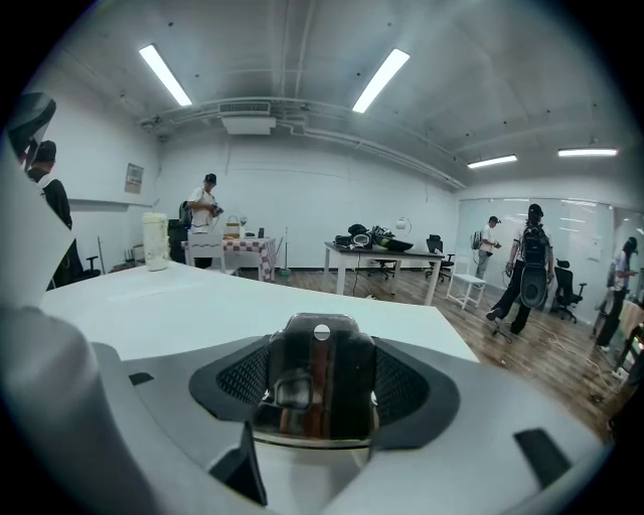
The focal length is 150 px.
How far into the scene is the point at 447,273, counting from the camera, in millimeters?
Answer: 3260 millimeters
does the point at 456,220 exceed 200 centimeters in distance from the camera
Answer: yes
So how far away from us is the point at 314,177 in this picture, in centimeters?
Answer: 281.0 centimeters
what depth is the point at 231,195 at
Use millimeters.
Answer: 2526 millimeters
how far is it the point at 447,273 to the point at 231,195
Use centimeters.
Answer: 527.8 centimeters
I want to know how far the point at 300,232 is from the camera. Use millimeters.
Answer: 3010 millimeters
